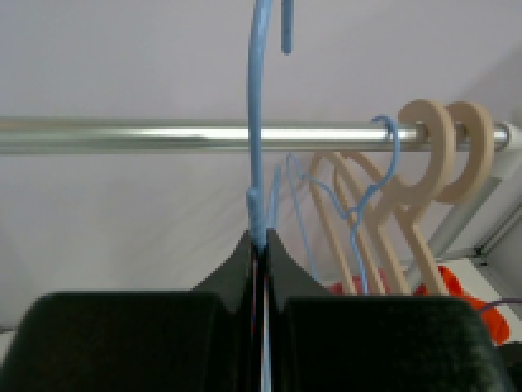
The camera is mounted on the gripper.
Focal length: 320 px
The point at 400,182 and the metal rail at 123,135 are 20 centimeters apart.
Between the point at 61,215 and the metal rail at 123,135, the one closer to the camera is the metal rail at 123,135.
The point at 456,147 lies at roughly 23 centimeters from the camera.
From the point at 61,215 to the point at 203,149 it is 38 centimeters.
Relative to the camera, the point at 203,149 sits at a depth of 19 centimeters.
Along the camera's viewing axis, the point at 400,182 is 25 centimeters out.
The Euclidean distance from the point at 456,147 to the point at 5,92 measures 43 centimeters.
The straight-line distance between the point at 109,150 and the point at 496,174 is 29 centimeters.
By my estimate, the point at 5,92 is 33 centimeters from the camera.
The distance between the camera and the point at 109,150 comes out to 17 centimeters.
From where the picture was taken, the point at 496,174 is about 26 centimeters away.
